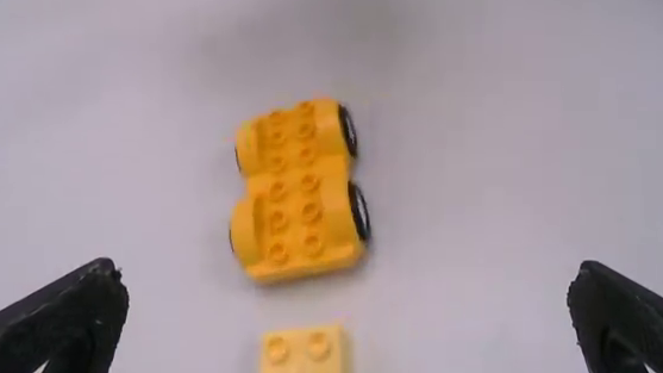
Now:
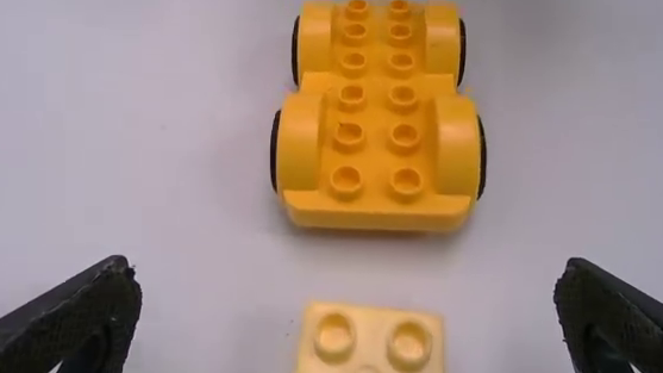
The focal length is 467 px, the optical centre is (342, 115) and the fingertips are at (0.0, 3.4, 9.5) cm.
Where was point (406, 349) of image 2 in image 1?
[317, 348]
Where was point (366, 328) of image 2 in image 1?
[294, 341]
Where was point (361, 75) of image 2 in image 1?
[282, 172]
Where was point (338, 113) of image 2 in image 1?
[271, 205]
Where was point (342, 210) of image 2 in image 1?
[279, 271]
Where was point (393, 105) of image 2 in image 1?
[302, 190]
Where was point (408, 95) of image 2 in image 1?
[310, 180]
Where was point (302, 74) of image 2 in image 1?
[246, 180]
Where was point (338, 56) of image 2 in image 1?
[267, 160]
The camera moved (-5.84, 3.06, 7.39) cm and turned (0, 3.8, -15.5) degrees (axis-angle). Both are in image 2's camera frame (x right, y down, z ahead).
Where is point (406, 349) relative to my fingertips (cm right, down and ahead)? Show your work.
In image 1: (317, 348)
Lens distortion: small
With the camera's turn undone = (317, 348) rotated by (0, -3.8, 15.5) degrees = (224, 331)
Shift in x = 224 − 406 = -182 px
Pixels from centre = 224 − 342 = -118 px
Depth = (focal length × move right − pixels from centre × move ahead) / shift = (467 × (-5.84) − (-118) × 7.39) / (-182) = (-2727.28 − (-872.02)) / (-182) = -1855.26 / (-182) = 10.2 cm
Right of the camera = (x − centre x) × depth / focal length = (406 − 342) × 10.2 / 467 = 1.4 cm
Down from the camera = (y − centre y) × depth / focal length = (349 − 115) × 10.2 / 467 = 5.1 cm
Offset = (right, down, depth) − fingertips = (1.4, 5.1, 10.2) − (0.0, 3.4, 9.5) = (1.4, 1.7, 0.7) cm
Would closing now pinch that exact spot? no
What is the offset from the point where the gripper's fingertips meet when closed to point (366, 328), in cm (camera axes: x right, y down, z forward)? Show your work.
In image 1: (294, 341)
Lens distortion: small
With the camera's turn undone = (294, 341) rotated by (0, -3.8, 15.5) degrees = (203, 318)
Shift in x = 203 − 366 = -163 px
Pixels from centre = 203 − 342 = -139 px
Depth = (focal length × move right − pixels from centre × move ahead) / shift = (467 × (-5.84) − (-139) × 7.39) / (-163) = (-2727.28 − (-1027.21)) / (-163) = -1700.07 / (-163) = 10.4 cm
Right of the camera = (x − centre x) × depth / focal length = (366 − 342) × 10.4 / 467 = 0.5 cm
Down from the camera = (y − centre y) × depth / focal length = (328 − 115) × 10.4 / 467 = 4.7 cm
Offset = (right, down, depth) − fingertips = (0.5, 4.7, 10.4) − (0.0, 3.4, 9.5) = (0.5, 1.3, 0.9) cm
Would closing now pinch that exact spot? maybe
